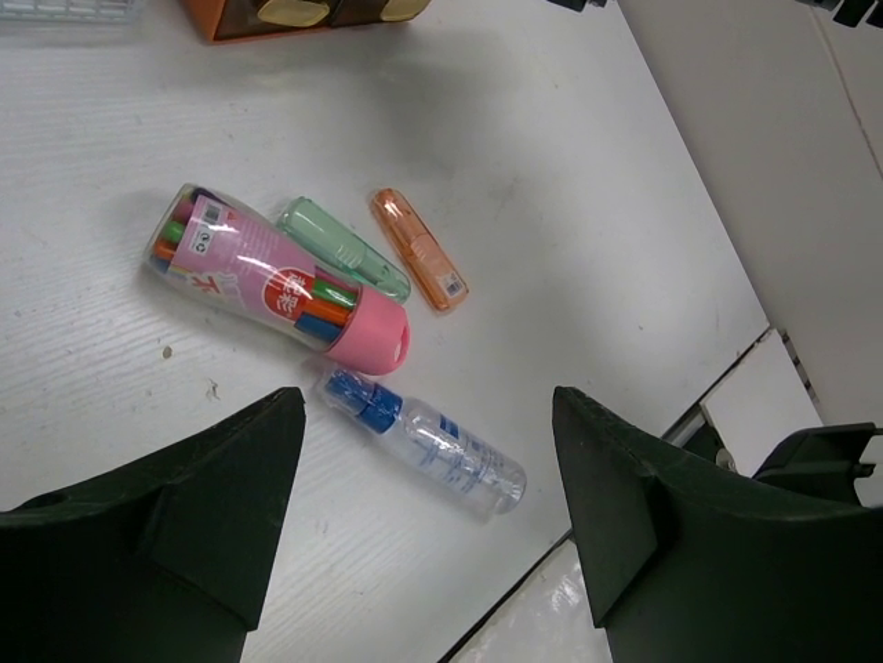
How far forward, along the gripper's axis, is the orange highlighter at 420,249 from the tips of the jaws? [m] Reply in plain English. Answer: The forward offset of the orange highlighter at 420,249 from the gripper's fingertips along the gripper's axis is 0.174 meters.
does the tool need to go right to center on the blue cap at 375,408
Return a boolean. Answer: false
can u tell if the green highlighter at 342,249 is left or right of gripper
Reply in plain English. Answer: Measured against the claw, the green highlighter at 342,249 lies left.
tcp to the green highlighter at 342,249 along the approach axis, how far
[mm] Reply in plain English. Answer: Looking down the gripper's axis, the fingertips are behind the green highlighter at 342,249 by 150 millimeters.
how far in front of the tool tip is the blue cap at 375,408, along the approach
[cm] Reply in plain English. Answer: In the pointing direction, the distance still to close between the jaws and the blue cap at 375,408 is 6.7 centimeters.
